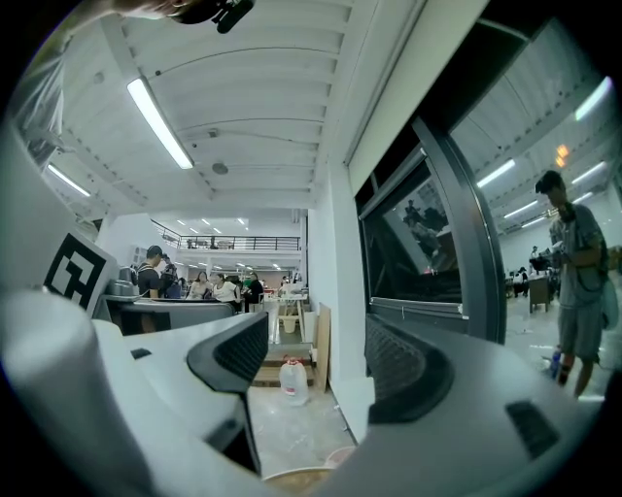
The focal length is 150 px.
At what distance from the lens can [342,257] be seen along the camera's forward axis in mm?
1238

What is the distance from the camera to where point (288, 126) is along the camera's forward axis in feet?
4.12

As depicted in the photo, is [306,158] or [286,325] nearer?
[306,158]

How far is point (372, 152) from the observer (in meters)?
0.94

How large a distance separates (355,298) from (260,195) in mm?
2110

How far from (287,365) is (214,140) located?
2.50 meters

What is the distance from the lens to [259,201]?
226.7 cm

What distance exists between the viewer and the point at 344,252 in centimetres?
125.0

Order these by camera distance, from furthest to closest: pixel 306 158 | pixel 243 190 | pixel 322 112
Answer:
pixel 243 190 > pixel 306 158 > pixel 322 112

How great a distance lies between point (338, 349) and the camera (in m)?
1.04

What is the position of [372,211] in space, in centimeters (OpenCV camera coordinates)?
(46.1, -28.8, 113.7)

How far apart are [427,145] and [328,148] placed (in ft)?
3.62

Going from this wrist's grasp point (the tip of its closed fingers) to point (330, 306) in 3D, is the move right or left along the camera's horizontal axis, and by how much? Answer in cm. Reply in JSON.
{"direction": "right", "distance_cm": 14.8}

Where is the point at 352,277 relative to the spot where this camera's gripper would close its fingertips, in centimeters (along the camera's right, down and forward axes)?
(31.1, 20.7, 109.4)

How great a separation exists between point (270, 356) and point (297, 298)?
0.91 meters

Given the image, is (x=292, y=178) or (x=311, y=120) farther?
(x=292, y=178)

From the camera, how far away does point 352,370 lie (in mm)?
996

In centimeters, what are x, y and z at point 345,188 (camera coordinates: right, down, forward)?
(29.6, -58.3, 141.0)

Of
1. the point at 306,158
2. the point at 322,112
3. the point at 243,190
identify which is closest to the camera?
the point at 322,112

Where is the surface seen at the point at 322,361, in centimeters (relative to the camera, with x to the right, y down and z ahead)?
(6.9, 133.6, 144.0)

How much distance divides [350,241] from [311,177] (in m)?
1.32

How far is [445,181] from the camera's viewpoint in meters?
0.44

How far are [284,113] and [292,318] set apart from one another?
259.8cm

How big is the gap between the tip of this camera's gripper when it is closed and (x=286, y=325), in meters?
2.83

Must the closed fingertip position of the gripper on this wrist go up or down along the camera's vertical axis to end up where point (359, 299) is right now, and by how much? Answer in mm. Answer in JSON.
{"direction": "down", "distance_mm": 390}

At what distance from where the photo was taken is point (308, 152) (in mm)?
1627

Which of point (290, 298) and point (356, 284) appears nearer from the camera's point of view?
point (356, 284)
